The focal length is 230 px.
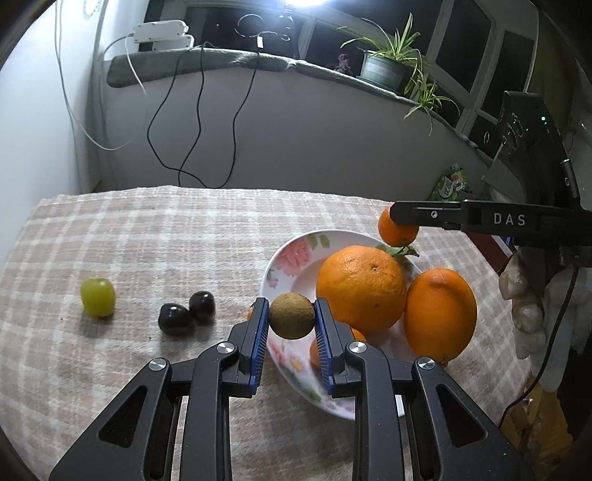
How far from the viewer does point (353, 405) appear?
11.5cm

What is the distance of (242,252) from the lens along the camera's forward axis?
0.722ft

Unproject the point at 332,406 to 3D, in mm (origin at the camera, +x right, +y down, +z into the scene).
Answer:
(24, 95, 109)

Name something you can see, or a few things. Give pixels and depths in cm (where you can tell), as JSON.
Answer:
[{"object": "round brown fruit", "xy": [291, 315], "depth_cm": 10.6}, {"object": "green grape", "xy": [98, 297]}, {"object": "worktop", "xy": [148, 237], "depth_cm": 20.0}, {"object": "floral plate", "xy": [292, 255], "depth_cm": 19.3}, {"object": "potted plant", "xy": [385, 67], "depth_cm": 46.0}]

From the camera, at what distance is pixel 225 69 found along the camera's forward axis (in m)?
0.354

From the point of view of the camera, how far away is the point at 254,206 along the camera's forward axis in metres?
0.276

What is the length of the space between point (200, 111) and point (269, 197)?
0.989ft

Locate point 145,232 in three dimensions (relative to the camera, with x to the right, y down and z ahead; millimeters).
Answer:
(-153, -14, 203)

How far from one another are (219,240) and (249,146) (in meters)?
0.378

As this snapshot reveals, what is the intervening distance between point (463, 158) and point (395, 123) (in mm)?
459

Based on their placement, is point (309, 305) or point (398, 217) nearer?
point (309, 305)

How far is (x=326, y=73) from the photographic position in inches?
16.48

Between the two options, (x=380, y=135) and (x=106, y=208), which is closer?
(x=106, y=208)

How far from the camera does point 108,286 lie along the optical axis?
0.133 meters

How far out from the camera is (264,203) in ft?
0.936

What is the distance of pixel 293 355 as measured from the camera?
0.445ft

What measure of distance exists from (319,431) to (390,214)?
17.0cm

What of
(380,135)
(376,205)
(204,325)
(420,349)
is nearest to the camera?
(420,349)
